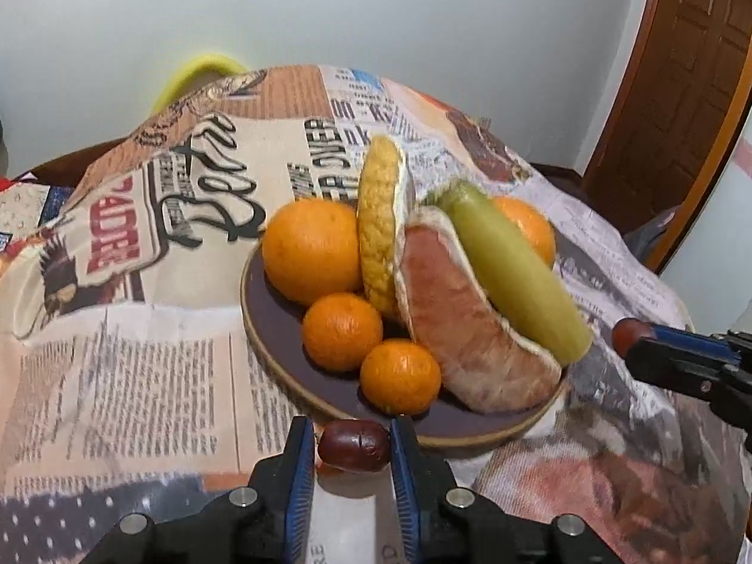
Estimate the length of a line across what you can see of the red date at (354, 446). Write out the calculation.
Physical size ≈ 1.8 cm
Endpoints: (354, 419), (354, 472)
Apparent size = 472 − 419 = 53 px
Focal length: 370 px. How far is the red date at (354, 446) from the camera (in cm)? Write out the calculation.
Distance from the camera = focal length × physical size / apparent size = 370 × 1.8 / 53 = 12.6 cm
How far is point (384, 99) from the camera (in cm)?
49.5
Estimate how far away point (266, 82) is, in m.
0.437
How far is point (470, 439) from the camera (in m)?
0.145
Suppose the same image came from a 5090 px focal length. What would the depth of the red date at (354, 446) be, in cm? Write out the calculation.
Distance from the camera = focal length × physical size / apparent size = 5090 × 1.8 / 53 = 172.9 cm
